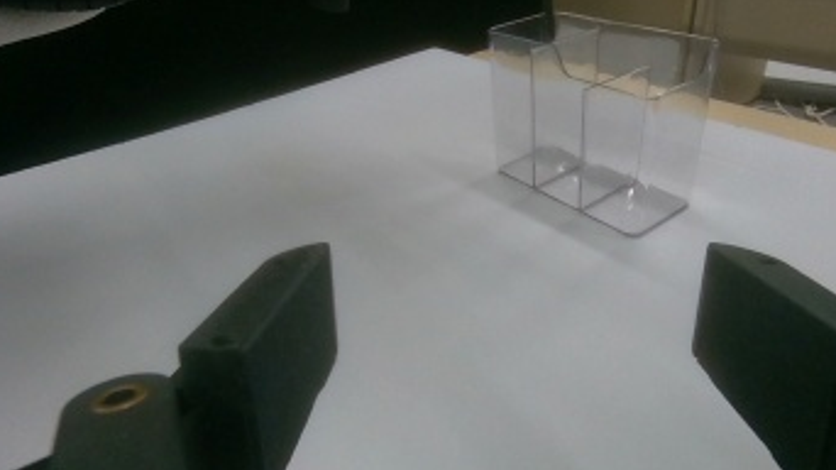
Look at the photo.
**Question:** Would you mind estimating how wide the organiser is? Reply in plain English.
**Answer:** The true width of the organiser is 0.132 meters.

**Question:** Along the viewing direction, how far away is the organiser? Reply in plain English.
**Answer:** The photo places the organiser at a depth of 0.291 meters.

